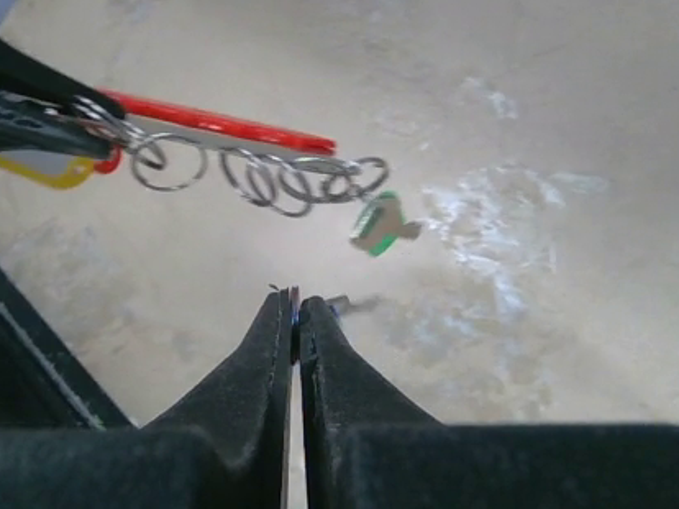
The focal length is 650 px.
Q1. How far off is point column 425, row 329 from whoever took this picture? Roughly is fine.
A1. Around 43 cm.

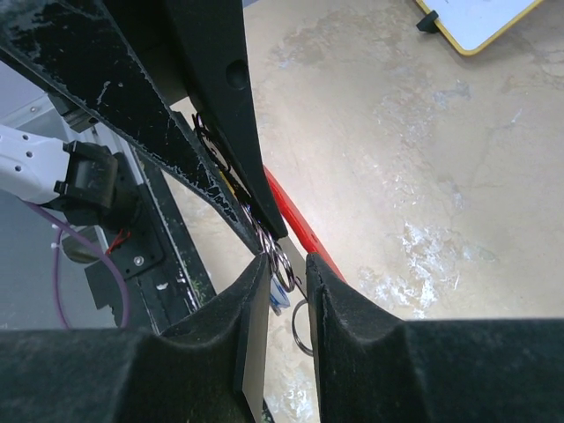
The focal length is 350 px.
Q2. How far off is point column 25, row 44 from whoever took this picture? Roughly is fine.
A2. Around 7 cm.

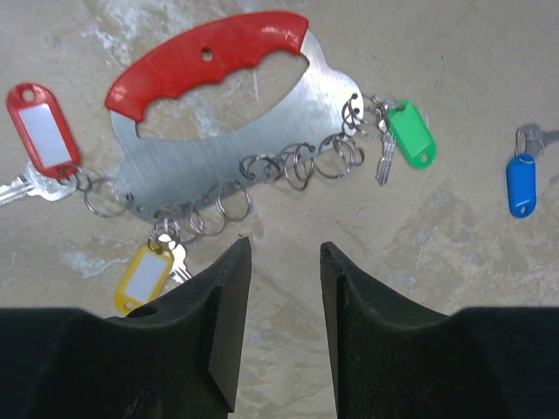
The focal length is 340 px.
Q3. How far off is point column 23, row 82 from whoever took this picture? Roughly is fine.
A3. Around 17 cm.

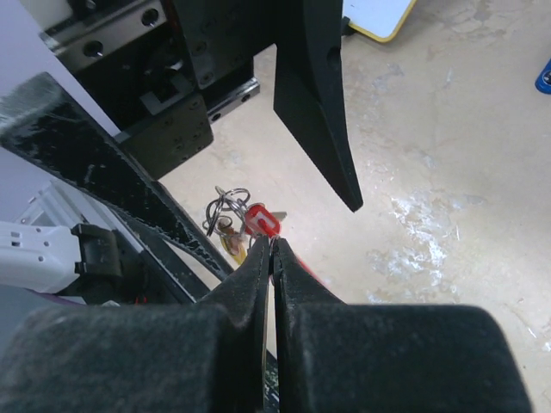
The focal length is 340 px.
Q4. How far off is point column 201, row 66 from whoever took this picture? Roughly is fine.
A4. Around 13 cm.

